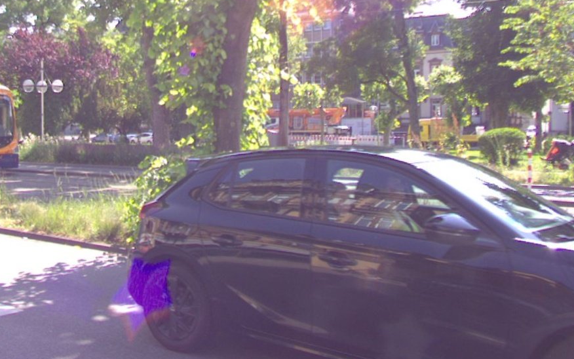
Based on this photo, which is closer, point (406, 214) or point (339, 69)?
point (406, 214)

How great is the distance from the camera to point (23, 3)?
2446 inches

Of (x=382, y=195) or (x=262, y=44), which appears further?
(x=262, y=44)

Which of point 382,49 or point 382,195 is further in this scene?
point 382,49

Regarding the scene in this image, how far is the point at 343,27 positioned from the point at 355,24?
149cm

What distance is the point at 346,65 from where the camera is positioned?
4390cm

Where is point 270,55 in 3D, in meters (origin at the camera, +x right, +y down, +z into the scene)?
(-0.23, -1.72, 9.37)

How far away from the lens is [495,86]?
43.8 meters

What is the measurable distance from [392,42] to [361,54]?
2.03 meters

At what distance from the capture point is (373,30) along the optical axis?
44.3 meters

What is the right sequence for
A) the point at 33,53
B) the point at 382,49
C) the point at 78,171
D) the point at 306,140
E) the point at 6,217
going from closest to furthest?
the point at 306,140 < the point at 6,217 < the point at 78,171 < the point at 33,53 < the point at 382,49

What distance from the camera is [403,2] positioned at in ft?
157

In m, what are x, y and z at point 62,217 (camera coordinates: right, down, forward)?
(-3.31, 0.57, 9.40)

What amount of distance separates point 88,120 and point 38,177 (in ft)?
121

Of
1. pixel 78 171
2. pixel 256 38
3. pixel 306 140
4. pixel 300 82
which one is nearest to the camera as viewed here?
pixel 306 140

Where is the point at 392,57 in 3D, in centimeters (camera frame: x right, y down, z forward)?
(655, -761, 4348)

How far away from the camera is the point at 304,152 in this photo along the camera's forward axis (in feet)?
14.2

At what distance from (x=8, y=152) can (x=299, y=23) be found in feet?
50.2

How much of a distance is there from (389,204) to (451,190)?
1.25 m

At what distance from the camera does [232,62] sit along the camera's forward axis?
8473 mm

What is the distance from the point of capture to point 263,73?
28.2 feet

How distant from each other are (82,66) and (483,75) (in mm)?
24672

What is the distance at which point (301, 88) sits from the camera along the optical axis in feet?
31.1
